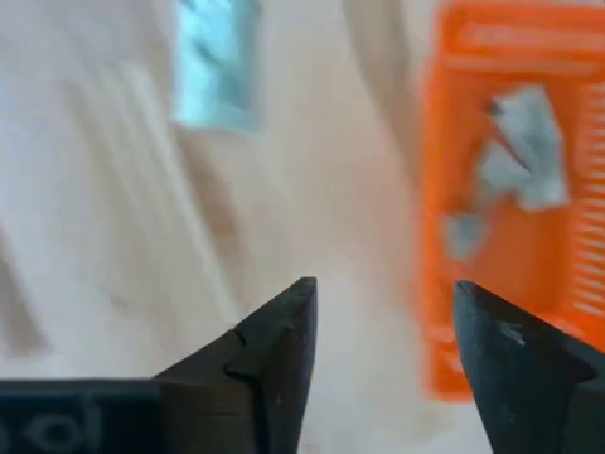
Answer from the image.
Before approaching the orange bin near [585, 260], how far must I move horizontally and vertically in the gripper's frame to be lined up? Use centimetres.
right 11.0 cm, down 3.2 cm

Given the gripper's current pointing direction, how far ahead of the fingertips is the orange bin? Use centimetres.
9.8 cm

